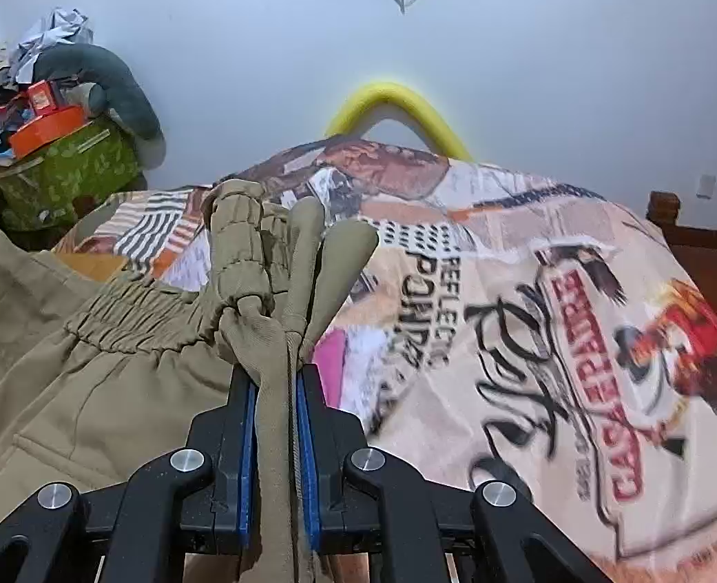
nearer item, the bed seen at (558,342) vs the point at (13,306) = The point at (13,306)
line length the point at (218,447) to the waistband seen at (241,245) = 7.8 cm
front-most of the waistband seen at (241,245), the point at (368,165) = The waistband seen at (241,245)
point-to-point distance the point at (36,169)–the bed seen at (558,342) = 150.8 cm
